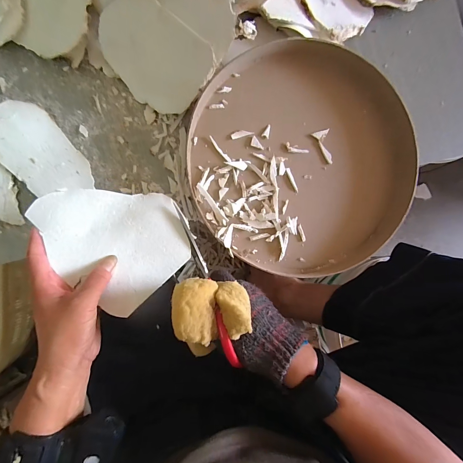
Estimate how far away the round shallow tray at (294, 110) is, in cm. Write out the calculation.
Edge pixels: (301, 38), (301, 278)
Real span ~ 32.8 cm
Span in the image = 278 - 38 = 240 px
Focal length ~ 280 px
Distance = focal length * real span / span in the image = 280 * 32.8 / 240 = 38.3 cm
